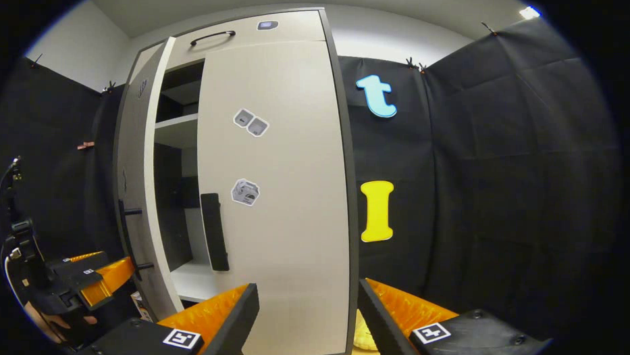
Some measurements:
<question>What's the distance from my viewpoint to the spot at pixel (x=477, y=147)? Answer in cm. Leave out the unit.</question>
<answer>75.9</answer>
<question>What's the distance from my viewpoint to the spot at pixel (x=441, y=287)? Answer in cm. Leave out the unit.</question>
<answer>85.7</answer>
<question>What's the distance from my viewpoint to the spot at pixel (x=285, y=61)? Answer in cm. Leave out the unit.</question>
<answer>34.6</answer>
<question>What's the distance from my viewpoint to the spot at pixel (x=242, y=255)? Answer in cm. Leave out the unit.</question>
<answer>31.2</answer>
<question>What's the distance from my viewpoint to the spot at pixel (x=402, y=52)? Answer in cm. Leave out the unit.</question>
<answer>117.9</answer>
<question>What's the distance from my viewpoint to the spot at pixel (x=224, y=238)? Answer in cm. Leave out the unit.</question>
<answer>30.8</answer>
